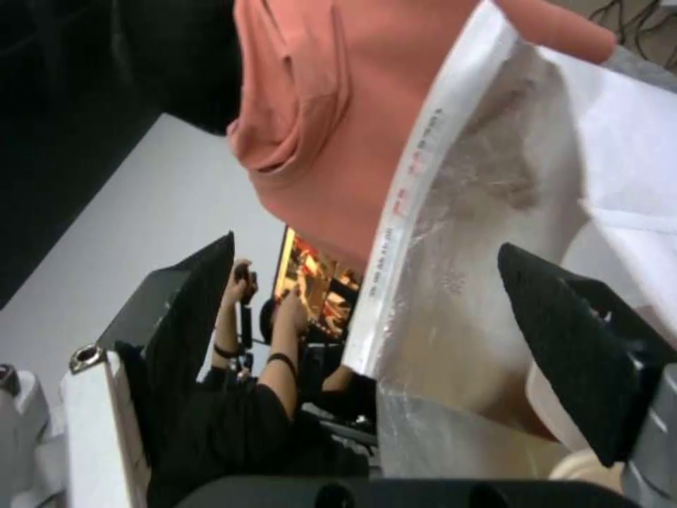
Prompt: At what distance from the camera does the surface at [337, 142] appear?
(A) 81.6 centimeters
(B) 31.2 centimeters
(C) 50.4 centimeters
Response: (C) 50.4 centimeters

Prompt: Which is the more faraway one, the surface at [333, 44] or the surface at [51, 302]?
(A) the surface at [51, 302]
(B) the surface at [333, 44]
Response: (A) the surface at [51, 302]

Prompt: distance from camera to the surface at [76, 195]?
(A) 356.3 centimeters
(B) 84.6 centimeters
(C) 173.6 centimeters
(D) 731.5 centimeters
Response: (A) 356.3 centimeters

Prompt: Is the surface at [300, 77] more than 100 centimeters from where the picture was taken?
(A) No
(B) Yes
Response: (A) No

